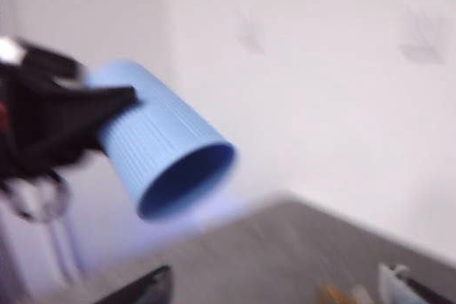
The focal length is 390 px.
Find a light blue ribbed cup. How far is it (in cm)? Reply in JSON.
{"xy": [169, 156], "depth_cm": 27.3}
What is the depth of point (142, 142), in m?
0.286
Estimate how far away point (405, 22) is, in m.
0.768
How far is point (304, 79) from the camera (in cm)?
100.5
